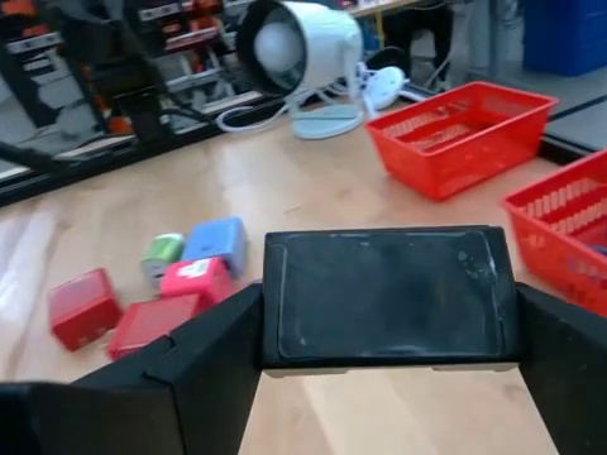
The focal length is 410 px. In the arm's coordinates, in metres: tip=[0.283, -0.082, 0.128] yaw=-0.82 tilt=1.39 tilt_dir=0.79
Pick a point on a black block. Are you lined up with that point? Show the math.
Black block: at (381, 297)
Where the gripper would land, going straight down: (385, 297)
Offset right in the image ≈ -0.001 m
Offset up in the image ≈ -0.013 m
Image right, in the arm's axes = (cos(yaw), sin(yaw)) = (cos(-0.82), sin(-0.82)) = (0.682, -0.731)
Image up, in the arm's axes = (-sin(yaw), cos(yaw)) = (0.731, 0.682)
Move = offset right × image right + offset up × image up = -0.001 × (0.682, -0.731) + (-0.013) × (0.731, 0.682) = (-0.010, -0.008) m
Target = tip + move = (0.283, -0.082) + (-0.010, -0.008) = (0.273, -0.090) m
Length of the move = √((-0.010)² + (-0.008)²) = 0.013 m
Lined up (within 0.02 m)? 0.013 < 0.02, so yes
